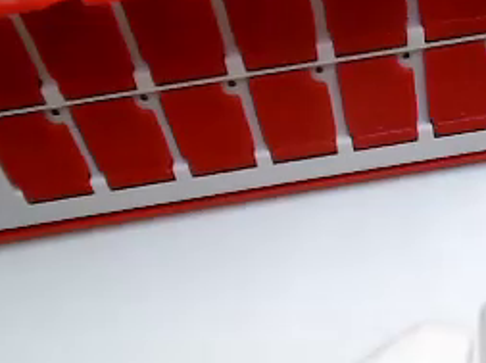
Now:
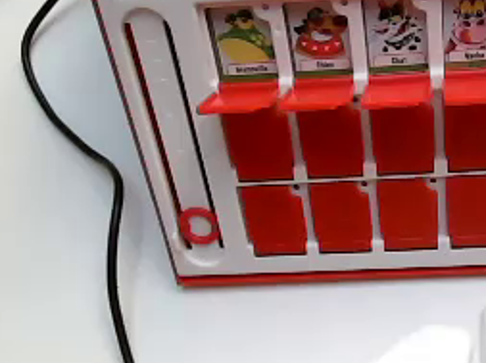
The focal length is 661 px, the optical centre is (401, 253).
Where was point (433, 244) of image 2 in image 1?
[250, 162]
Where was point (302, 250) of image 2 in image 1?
[87, 189]
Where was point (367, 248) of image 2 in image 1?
[170, 176]
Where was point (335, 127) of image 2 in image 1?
[84, 28]
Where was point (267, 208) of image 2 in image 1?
[24, 144]
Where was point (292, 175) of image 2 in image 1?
[44, 99]
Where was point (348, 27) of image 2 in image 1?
out of view
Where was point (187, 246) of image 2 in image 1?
out of view
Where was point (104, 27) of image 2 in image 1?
out of view
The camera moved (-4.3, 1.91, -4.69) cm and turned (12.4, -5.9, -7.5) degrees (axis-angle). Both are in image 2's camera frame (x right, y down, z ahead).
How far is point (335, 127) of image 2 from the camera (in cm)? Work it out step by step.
Same point in image 1: (84, 28)
Lens distortion: small
Without the rotation = (84, 28) rotated by (-12.4, 5.9, 7.5) degrees = (198, 153)
Disparity in x = 198 - 335 = -137 px
Pixels from centre = 198 - 401 = -203 px
Depth = (focal length * move right - pixels from centre * move ahead) / disparity = (661 * (-4.3) - (-203) * (-4.69)) / (-137) = (-2842.3 - 952.07) / (-137) = -3794.37 / (-137) = 27.7 cm
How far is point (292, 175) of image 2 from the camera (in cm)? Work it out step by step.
Same point in image 1: (44, 99)
Lens distortion: small
Without the rotation = (44, 99) rotated by (-12.4, 5.9, 7.5) degrees = (149, 211)
Disparity in x = 149 - 292 = -143 px
Pixels from centre = 149 - 401 = -252 px
Depth = (focal length * move right - pixels from centre * move ahead) / disparity = (661 * (-4.3) - (-252) * (-4.69)) / (-143) = (-2842.3 - 1181.88) / (-143) = -4024.18 / (-143) = 28.1 cm
